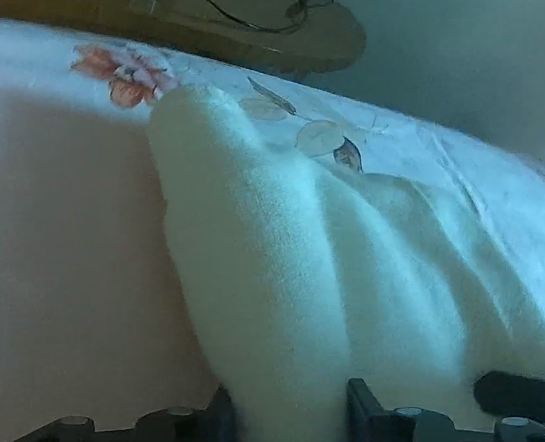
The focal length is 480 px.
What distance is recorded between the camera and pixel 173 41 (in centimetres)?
57.4

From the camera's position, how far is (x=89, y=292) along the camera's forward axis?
15.9 centimetres

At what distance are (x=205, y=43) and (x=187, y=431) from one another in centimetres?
57.3

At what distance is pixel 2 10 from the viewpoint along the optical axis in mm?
471

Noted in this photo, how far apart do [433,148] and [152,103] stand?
0.901 ft

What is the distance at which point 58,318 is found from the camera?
14.6 cm

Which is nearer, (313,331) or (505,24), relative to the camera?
(313,331)

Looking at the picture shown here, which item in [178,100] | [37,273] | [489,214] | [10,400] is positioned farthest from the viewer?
[489,214]

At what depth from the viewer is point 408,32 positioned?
1.108 metres

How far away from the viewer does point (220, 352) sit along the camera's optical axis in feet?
0.418

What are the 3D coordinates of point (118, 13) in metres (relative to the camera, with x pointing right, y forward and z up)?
(-0.187, 0.528, 0.255)

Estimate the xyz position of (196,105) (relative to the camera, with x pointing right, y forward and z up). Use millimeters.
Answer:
(-29, 183, 45)

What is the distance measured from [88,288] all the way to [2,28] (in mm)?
194

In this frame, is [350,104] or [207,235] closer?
[207,235]

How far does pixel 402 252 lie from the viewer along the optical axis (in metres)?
0.209

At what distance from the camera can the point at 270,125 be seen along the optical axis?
0.990ft

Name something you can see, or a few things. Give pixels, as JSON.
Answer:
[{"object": "white cloth", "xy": [326, 255]}]

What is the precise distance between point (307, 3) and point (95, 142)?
2.511 ft
